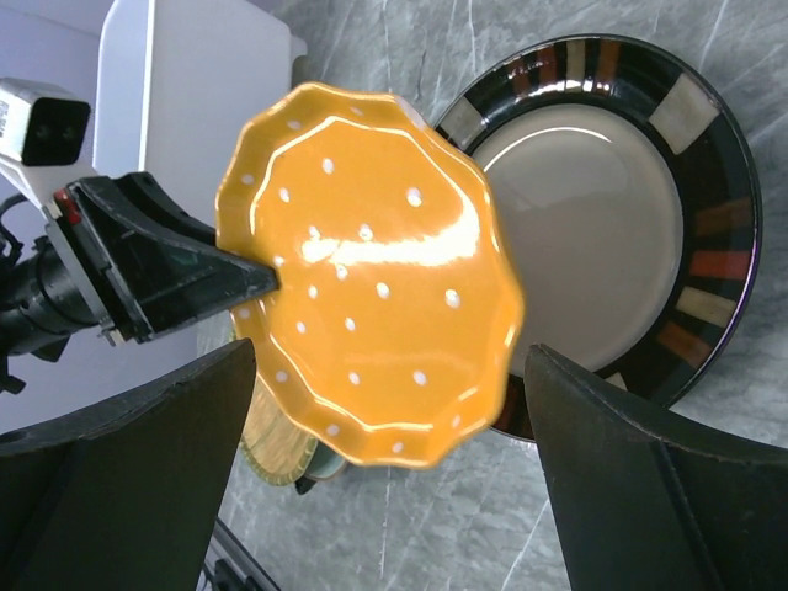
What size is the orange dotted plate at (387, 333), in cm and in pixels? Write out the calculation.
Actual size ≈ 19.0 cm
Opposite edges: (308, 84), (427, 466)
Size in pixels = √((427 − 308)² + (466 − 84)²) = 400 px
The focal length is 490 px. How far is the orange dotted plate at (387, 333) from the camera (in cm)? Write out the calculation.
Distance = focal length × actual size / size in pixels = 490 × 19.0 / 400 = 23.3 cm
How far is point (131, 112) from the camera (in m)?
0.65
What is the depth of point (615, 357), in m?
0.25
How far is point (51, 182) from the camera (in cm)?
28.5
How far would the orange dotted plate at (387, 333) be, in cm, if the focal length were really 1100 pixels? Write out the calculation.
Distance = focal length × actual size / size in pixels = 1100 × 19.0 / 400 = 52.2 cm
